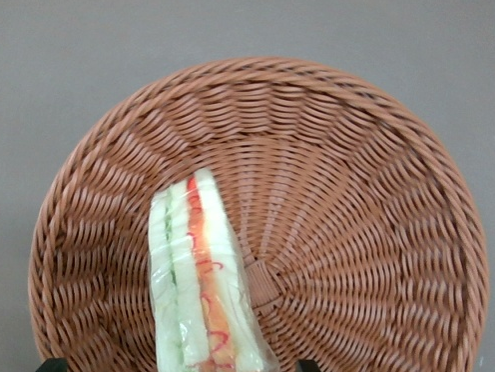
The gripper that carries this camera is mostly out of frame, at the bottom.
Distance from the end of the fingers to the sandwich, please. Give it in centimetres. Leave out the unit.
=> 4.2
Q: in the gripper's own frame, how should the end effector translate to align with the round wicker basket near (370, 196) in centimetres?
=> right 12.8, up 6.4
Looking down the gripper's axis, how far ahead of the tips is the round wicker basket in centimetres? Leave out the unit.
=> 13.0
